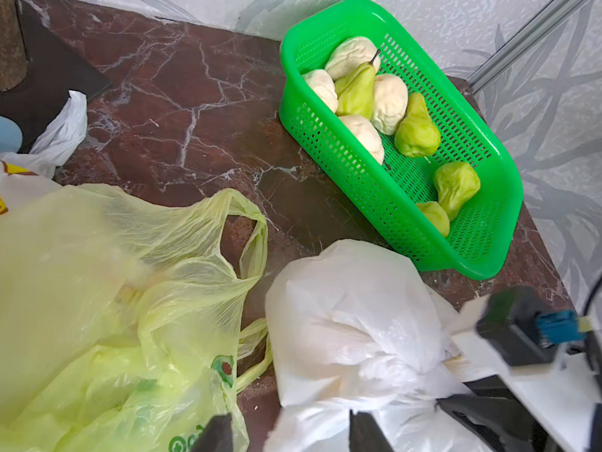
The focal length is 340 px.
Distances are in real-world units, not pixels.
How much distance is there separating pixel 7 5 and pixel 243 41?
0.962 ft

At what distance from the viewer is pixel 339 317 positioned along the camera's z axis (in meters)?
0.273

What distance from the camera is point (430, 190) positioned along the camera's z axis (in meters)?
0.573

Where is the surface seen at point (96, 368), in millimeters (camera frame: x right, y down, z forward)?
(-144, 94, 229)

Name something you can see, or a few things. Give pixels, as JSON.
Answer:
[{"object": "green basket", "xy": [473, 259]}]

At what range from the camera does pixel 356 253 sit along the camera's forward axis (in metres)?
0.311

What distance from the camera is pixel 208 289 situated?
0.264m

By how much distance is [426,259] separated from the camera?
443 millimetres

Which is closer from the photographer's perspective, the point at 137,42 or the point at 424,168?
the point at 137,42

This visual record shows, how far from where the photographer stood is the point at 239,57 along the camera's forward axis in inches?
19.25

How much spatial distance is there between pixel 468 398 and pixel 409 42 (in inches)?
18.77

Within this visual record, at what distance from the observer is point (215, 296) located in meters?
0.267

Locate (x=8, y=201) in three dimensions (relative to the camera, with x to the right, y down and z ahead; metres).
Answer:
(-0.168, -0.013, 0.189)

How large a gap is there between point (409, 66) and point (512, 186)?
23.5cm

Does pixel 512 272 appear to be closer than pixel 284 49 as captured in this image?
No

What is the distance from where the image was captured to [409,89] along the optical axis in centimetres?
56.3

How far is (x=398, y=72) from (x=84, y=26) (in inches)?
17.36

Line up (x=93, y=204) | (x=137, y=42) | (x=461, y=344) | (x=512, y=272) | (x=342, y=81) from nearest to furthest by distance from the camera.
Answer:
(x=461, y=344), (x=93, y=204), (x=137, y=42), (x=342, y=81), (x=512, y=272)
